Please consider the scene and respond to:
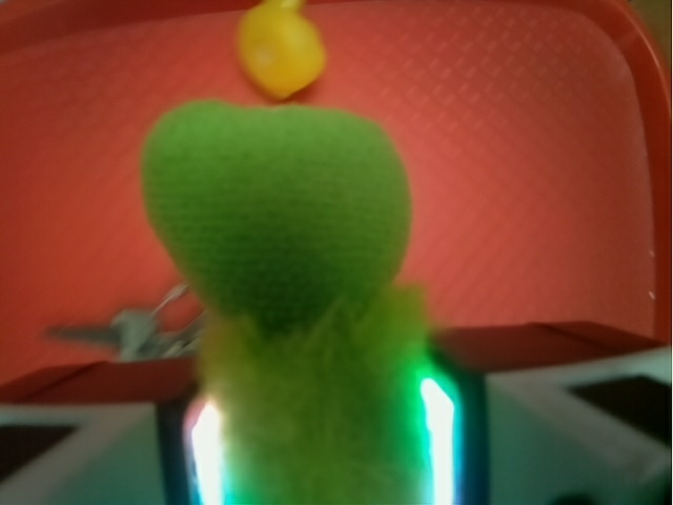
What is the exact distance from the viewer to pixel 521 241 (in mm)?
152

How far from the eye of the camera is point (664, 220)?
0.498ft

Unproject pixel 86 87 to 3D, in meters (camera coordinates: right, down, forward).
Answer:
(-0.097, -0.071, 0.136)

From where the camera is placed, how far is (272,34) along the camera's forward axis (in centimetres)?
11.6

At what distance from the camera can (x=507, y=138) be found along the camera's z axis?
0.487ft

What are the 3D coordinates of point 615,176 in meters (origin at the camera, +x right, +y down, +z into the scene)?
(0.140, -0.039, 0.153)

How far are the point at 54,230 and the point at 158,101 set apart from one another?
0.229 feet

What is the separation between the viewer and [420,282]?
15.0 centimetres

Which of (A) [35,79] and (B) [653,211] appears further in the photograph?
(B) [653,211]

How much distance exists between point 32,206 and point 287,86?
118 millimetres

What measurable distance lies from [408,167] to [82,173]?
137 mm

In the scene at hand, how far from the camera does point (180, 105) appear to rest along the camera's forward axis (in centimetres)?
13.9

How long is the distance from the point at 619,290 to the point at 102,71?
0.836 feet

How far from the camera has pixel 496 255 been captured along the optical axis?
0.497ft

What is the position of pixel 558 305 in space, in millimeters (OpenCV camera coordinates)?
(111, 22, 155)

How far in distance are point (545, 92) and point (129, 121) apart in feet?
0.594

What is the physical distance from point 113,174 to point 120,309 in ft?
0.186

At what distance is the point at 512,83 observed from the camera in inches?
5.78

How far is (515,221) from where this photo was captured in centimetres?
15.1
